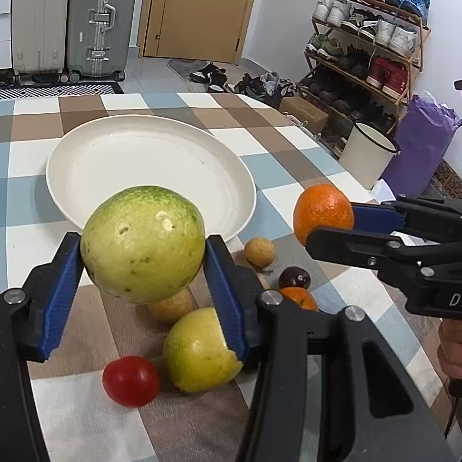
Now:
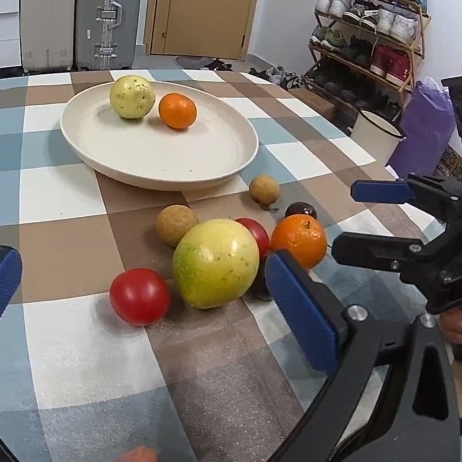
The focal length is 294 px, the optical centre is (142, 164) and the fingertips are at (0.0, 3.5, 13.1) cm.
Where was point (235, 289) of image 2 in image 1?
[224, 380]
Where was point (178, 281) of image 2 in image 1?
[168, 370]
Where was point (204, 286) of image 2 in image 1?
[193, 379]
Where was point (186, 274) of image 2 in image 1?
[176, 368]
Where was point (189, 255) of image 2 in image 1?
[179, 352]
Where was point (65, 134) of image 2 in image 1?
[50, 187]
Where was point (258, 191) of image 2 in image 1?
[254, 256]
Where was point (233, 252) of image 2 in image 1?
[223, 353]
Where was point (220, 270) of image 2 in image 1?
[209, 367]
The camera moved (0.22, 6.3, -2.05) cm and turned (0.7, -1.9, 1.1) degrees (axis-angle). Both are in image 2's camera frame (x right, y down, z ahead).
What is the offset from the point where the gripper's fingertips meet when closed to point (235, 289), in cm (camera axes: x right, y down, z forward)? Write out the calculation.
Match in image 1: (224, 380)
Lens distortion: too large to triangulate
Depth by eye: about 16.7 cm
Right of the camera: about 5.9 cm
Down from the camera: about 7.9 cm
Offset = (right, down, depth) - fingertips = (5.9, 7.9, 16.7) - (0.0, 3.5, 13.1) = (5.9, 4.4, 3.6) cm
Between the fingers? no
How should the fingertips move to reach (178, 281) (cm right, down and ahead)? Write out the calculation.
Match in image 1: (168, 370)
Lens distortion: too large to triangulate
Depth by eye: about 18.1 cm
Right of the camera: about 2.3 cm
Down from the camera: about 7.7 cm
Offset = (right, down, depth) - fingertips = (2.3, 7.7, 18.1) - (0.0, 3.5, 13.1) = (2.3, 4.2, 5.0) cm
Between the fingers? no
